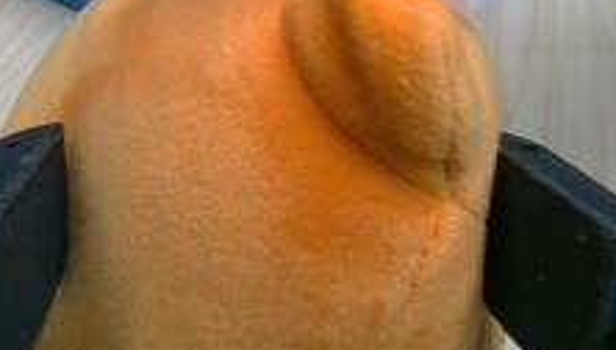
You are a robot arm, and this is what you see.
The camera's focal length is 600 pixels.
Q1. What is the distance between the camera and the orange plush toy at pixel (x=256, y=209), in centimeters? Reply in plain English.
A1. Measured from the camera, the orange plush toy at pixel (x=256, y=209) is 7.6 centimeters away.

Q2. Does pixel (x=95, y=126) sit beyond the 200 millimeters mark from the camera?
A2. No

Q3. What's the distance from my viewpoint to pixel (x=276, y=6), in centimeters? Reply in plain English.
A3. Relative to the camera, pixel (x=276, y=6) sits at a depth of 8.2 centimeters.

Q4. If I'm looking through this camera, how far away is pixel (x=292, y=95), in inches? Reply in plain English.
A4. In this image, the depth of pixel (x=292, y=95) is roughly 3.1 inches.

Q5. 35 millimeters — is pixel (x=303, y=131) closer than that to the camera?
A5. No

